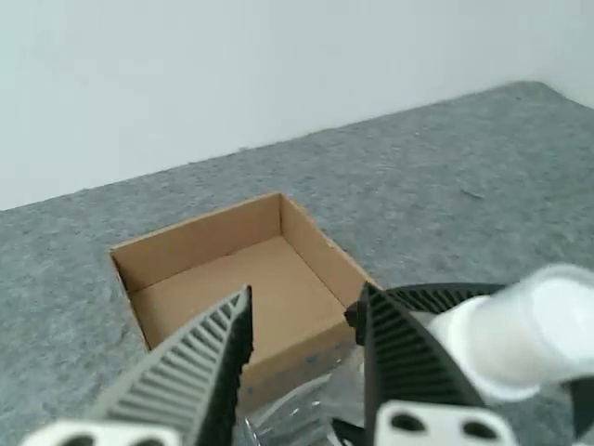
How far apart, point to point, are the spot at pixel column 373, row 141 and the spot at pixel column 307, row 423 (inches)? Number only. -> 15.7
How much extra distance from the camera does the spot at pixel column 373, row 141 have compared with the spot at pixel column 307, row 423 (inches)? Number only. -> 11.8
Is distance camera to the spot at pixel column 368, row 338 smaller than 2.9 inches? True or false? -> False
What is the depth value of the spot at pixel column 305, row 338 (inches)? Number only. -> 10.6
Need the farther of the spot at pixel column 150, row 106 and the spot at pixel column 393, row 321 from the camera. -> spot at pixel column 150, row 106
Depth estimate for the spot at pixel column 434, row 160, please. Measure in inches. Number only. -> 21.1
